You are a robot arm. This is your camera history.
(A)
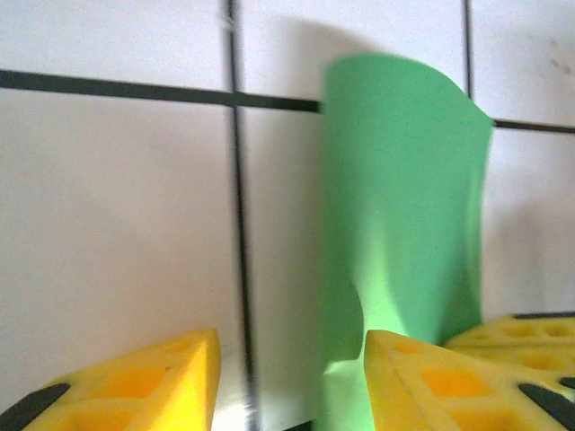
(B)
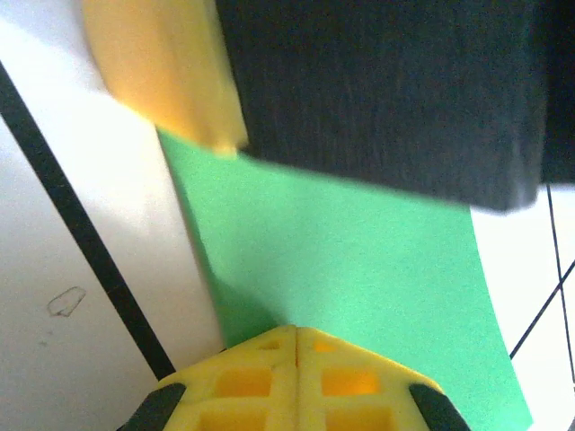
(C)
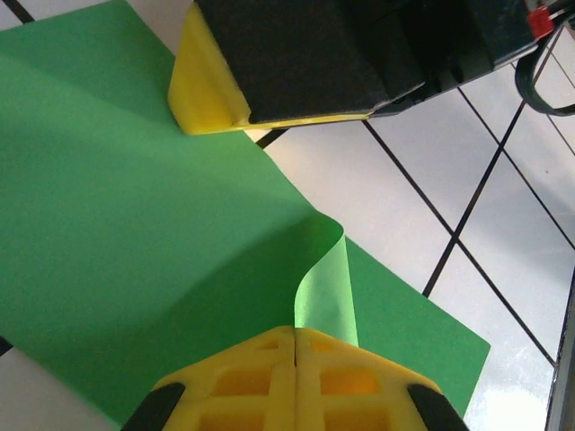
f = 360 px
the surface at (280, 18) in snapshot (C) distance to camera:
9.0 cm
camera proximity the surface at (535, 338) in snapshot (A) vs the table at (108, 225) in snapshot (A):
The table at (108, 225) in snapshot (A)
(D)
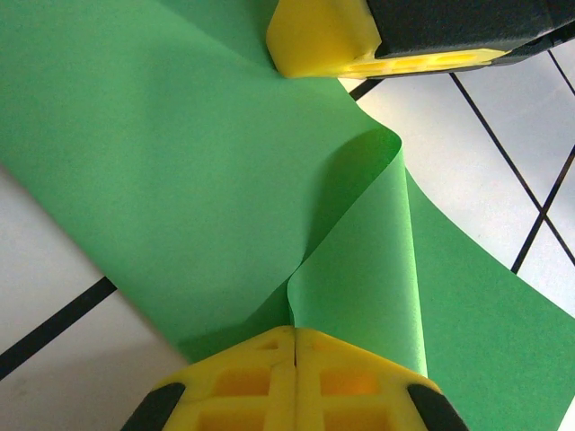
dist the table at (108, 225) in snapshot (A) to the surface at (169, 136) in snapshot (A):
2.7 cm
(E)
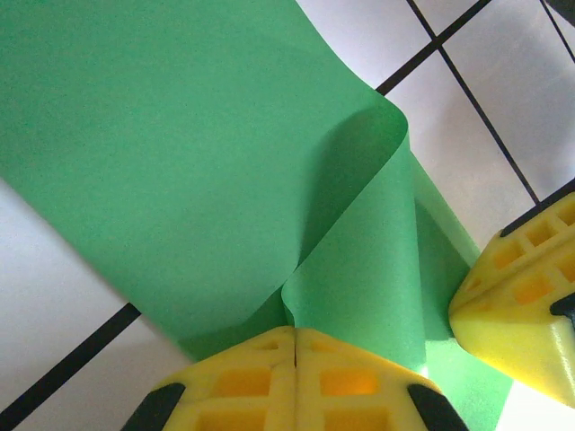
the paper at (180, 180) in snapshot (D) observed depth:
9.3 cm
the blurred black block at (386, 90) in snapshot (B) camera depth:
3.7 cm
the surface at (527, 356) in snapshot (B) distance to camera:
18.5 cm
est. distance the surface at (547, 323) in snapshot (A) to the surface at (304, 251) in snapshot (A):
9.8 cm
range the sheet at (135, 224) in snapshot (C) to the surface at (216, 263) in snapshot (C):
2.9 cm
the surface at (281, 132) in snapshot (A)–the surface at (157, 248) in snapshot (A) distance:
4.8 cm
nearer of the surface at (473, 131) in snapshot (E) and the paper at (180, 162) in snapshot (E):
The paper at (180, 162) in snapshot (E)
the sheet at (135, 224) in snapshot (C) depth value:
11.0 cm
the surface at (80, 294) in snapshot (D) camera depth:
7.7 cm
